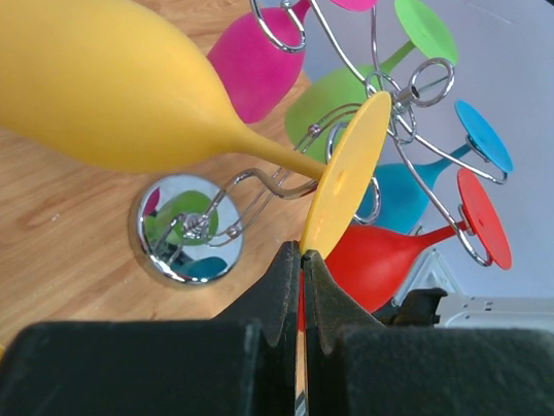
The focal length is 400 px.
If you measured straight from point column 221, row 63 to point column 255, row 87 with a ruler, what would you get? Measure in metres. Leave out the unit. 0.037
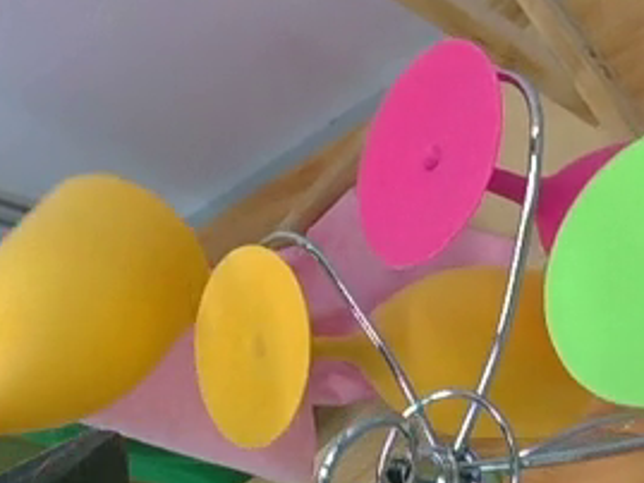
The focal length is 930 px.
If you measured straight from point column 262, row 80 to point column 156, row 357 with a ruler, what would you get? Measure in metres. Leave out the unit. 0.555
